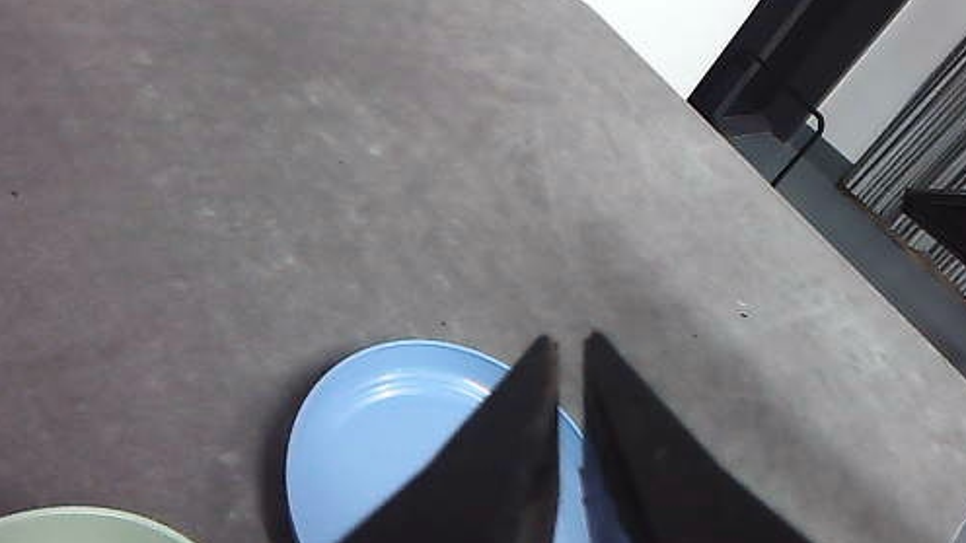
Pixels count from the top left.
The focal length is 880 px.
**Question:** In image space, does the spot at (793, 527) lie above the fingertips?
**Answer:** no

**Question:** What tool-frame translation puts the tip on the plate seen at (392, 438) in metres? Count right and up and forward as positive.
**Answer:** -0.103, -0.260, 0.309

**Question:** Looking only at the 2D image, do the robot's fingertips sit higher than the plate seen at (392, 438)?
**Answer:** yes

